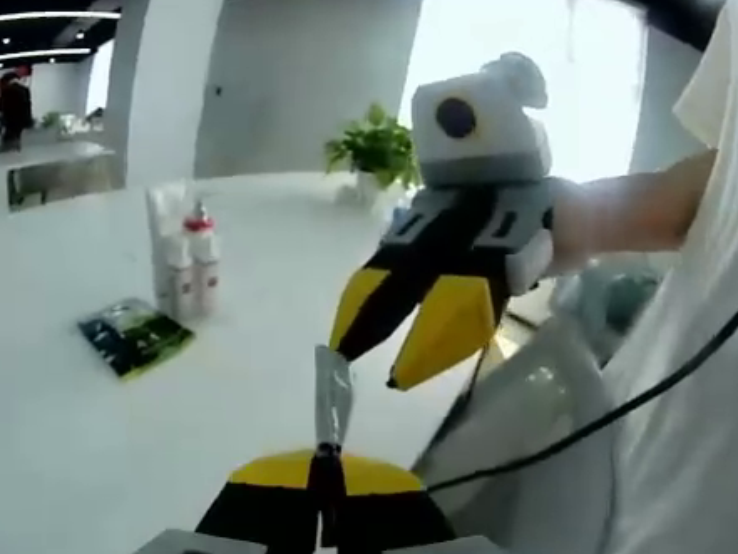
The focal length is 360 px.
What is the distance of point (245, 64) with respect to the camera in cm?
283.6

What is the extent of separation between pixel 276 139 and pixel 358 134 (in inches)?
79.61

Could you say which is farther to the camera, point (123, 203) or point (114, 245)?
point (123, 203)

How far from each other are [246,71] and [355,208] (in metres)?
2.640

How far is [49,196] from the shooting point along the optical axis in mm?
2110

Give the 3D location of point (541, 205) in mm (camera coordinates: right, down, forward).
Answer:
(86, -36, 159)

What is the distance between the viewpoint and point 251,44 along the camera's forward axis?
2.752 meters

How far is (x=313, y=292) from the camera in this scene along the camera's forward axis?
59.2cm

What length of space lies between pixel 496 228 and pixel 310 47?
10.342ft

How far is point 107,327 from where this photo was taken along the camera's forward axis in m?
0.365

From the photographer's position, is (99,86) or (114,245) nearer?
(114,245)

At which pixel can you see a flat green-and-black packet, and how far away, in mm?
(134, 333), 372 mm

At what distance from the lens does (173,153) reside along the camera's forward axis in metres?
2.443

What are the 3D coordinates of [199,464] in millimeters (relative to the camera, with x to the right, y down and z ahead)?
(-145, 165, 253)

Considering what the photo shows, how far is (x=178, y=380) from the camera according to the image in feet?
1.096

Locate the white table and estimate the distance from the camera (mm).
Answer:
[112, 409], 267 mm

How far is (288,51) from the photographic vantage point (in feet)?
8.677

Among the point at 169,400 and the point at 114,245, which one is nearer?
the point at 169,400

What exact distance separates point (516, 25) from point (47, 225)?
2847 millimetres
